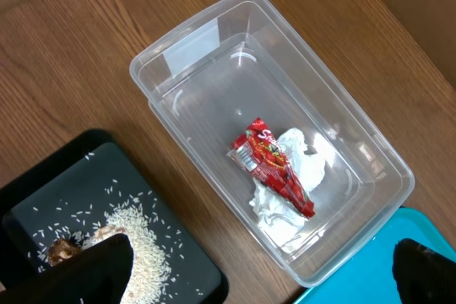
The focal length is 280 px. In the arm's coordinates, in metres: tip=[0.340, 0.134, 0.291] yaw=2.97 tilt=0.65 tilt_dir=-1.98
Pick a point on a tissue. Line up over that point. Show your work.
Tissue: pixel (301, 165)
Where the gripper would land: (226, 213)
Gap right in the picture ~ 0.098 m
Gap up in the picture ~ 0.067 m
Picture right, in the arm's axes = (cos(yaw), sin(yaw)) = (cos(2.97), sin(2.97)) = (-0.985, 0.171)
Picture up, in the arm's axes = (-sin(yaw), cos(yaw)) = (-0.171, -0.985)
Move = gap right * picture right + gap up * picture up = 0.098 * (-0.985, 0.171) + 0.067 * (-0.171, -0.985) = (-0.108, -0.049) m
Target = tip + move = (0.340, 0.134) + (-0.108, -0.049) = (0.232, 0.085) m
Distance to move = sqrt((-0.108)**2 + (-0.049)**2) = 0.119 m
Lined up before the move (within 0.02 m)? 0.119 >= 0.02, so no
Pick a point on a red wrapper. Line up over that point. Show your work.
Red wrapper: pixel (276, 170)
Where the gripper would land: (226, 213)
Gap right in the picture ~ 0.055 m
Gap up in the picture ~ 0.055 m
Picture right, in the arm's axes = (cos(yaw), sin(yaw)) = (cos(2.97), sin(2.97)) = (-0.985, 0.171)
Picture up, in the arm's axes = (-sin(yaw), cos(yaw)) = (-0.171, -0.985)
Move = gap right * picture right + gap up * picture up = 0.055 * (-0.985, 0.171) + 0.055 * (-0.171, -0.985) = (-0.064, -0.045) m
Target = tip + move = (0.340, 0.134) + (-0.064, -0.045) = (0.276, 0.089) m
Distance to move = sqrt((-0.064)**2 + (-0.045)**2) = 0.078 m
Lined up before the move (within 0.02 m)? 0.078 >= 0.02, so no
